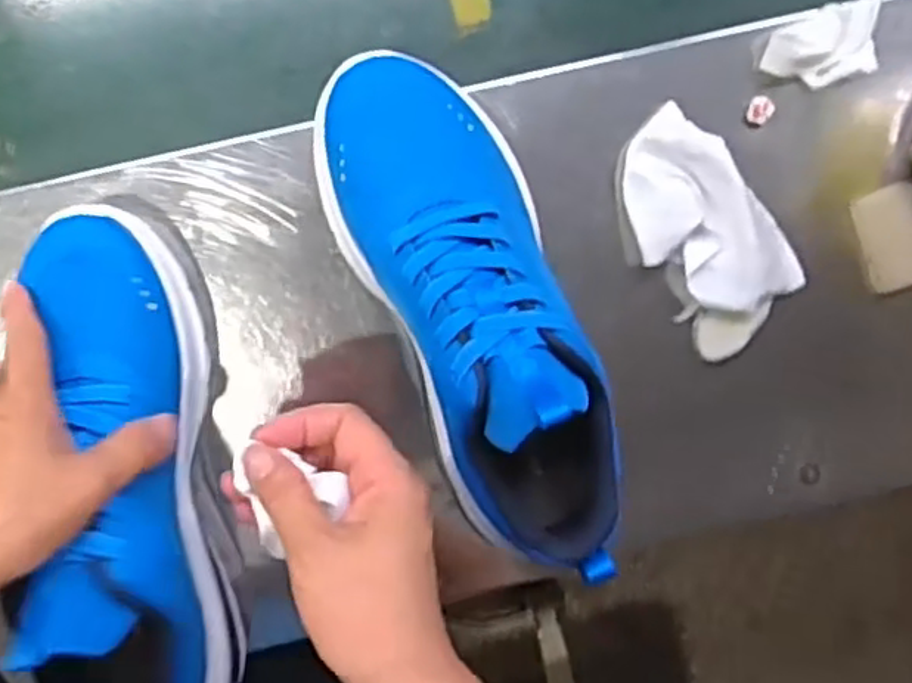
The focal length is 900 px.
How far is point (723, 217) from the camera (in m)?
0.478
